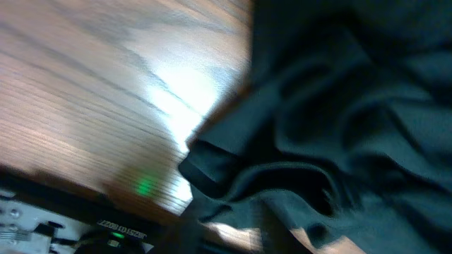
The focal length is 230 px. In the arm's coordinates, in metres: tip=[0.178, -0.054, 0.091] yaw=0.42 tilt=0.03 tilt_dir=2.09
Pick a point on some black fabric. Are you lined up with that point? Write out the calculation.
Black fabric: at (330, 147)
Going straight down, the gripper lands at: (227, 119)
Error right in the picture: about 0.079 m
Error up in the picture: about -0.015 m
Picture right, in the arm's axes = (cos(yaw), sin(yaw)) = (cos(0.42), sin(0.42)) = (0.913, 0.408)
Picture up, in the arm's axes = (-sin(yaw), cos(yaw)) = (-0.408, 0.913)
Move = error right * picture right + error up * picture up = 0.079 * (0.913, 0.408) + (-0.015) * (-0.408, 0.913) = (0.078, 0.019) m
New position = tip + move = (0.178, -0.054) + (0.078, 0.019) = (0.256, -0.035) m
Length of the move = sqrt(0.078^2 + 0.019^2) = 0.080 m
Lined up (within 0.02 m)? 0.080 >= 0.02, so no
